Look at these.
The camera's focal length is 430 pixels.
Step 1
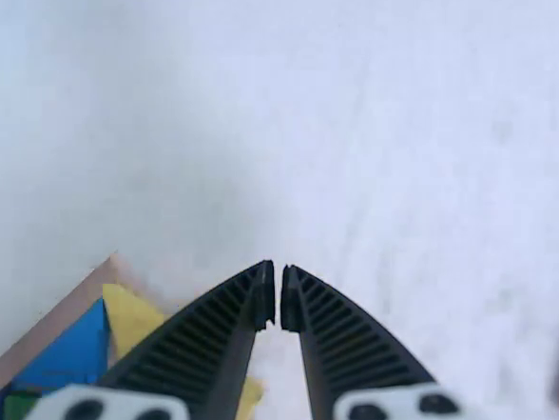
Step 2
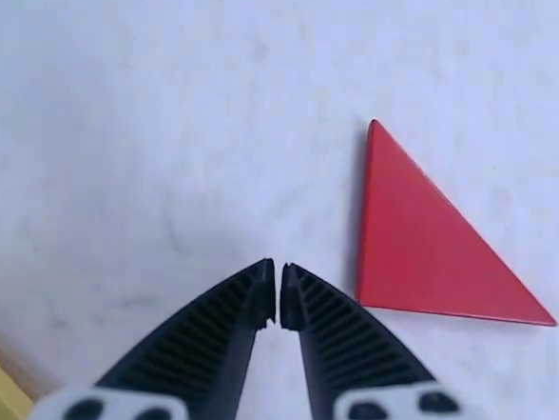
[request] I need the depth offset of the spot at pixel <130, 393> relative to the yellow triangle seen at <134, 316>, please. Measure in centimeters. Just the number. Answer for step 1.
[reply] -8.9
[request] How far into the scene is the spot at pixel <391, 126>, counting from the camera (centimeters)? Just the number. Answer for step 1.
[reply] 17.0
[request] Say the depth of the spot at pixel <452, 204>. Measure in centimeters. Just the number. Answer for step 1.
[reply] 16.7
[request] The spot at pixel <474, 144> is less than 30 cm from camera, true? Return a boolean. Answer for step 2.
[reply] True
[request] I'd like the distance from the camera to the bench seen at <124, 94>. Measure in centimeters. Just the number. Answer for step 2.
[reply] 17.3
